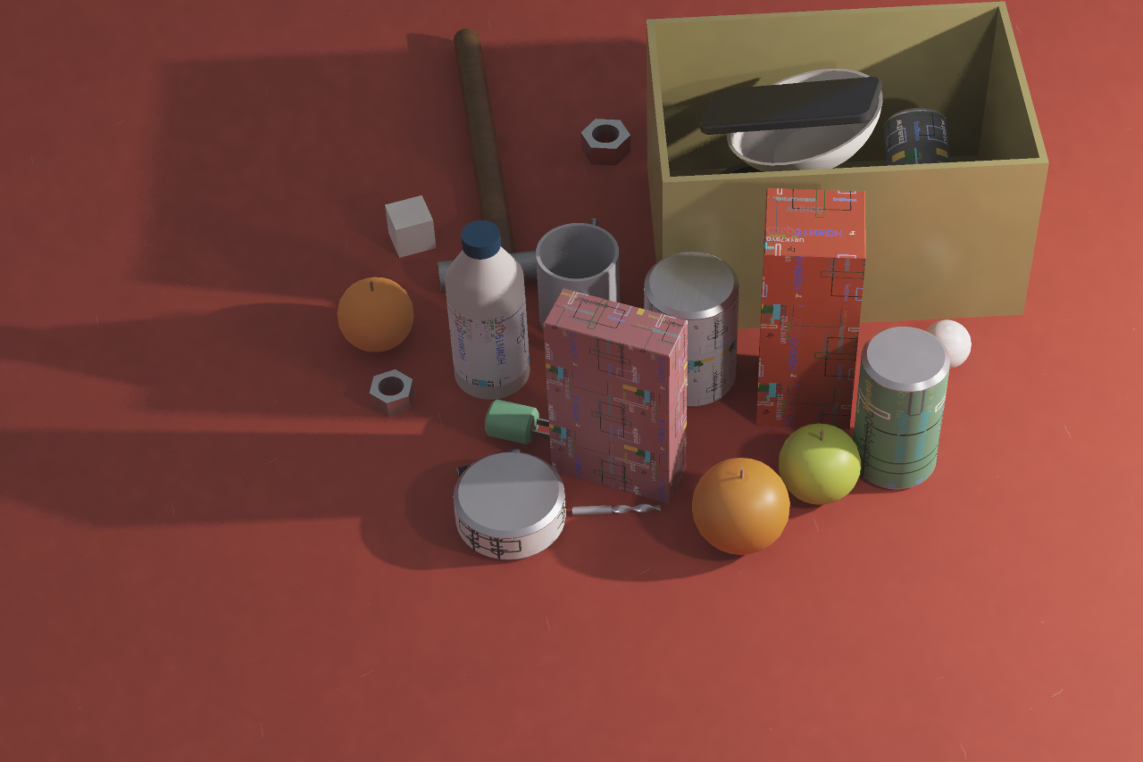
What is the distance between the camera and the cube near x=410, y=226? The cube near x=410, y=226 sits about 1.90 metres away.
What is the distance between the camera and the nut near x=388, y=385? The nut near x=388, y=385 sits about 1.82 metres away.
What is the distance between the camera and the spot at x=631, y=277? The spot at x=631, y=277 sits about 1.90 metres away.
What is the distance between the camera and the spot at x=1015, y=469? The spot at x=1015, y=469 sits about 1.75 metres away.
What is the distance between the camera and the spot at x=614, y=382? The spot at x=614, y=382 sits about 1.65 metres away.
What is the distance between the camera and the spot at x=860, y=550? The spot at x=860, y=550 sits about 1.70 metres away.
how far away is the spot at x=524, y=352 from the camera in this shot I'd estimate 1.80 metres.
